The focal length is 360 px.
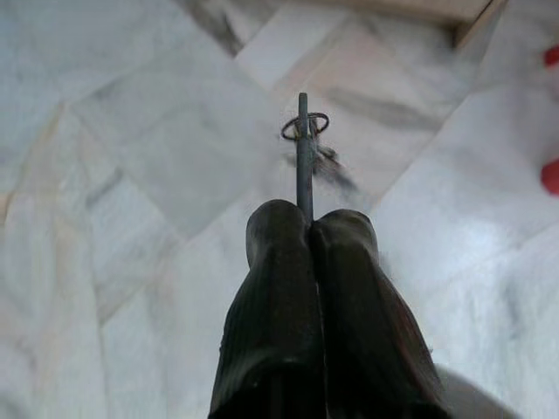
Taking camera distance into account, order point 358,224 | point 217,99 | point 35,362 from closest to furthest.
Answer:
point 358,224
point 35,362
point 217,99

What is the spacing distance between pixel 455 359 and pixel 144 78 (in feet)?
2.841

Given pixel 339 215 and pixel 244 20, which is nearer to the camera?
pixel 339 215

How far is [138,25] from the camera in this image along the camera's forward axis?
825 mm

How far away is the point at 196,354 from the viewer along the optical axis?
64.3 centimetres

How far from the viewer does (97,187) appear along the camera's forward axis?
0.718 meters

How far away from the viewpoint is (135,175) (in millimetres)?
723

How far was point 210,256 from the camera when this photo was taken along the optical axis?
68.0 cm

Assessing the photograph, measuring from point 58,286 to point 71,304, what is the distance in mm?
43

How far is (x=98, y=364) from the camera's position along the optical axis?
634mm

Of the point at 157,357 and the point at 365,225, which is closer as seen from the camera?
the point at 365,225

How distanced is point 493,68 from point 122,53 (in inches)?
34.08

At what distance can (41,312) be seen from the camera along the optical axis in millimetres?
653

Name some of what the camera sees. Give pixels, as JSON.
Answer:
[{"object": "keys", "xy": [327, 154]}]

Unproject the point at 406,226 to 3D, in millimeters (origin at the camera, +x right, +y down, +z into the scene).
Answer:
(247, 41, 695)

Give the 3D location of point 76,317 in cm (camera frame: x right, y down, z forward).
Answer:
(-37.5, 20.6, 65.0)

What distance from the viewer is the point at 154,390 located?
630 mm

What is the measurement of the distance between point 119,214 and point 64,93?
336mm
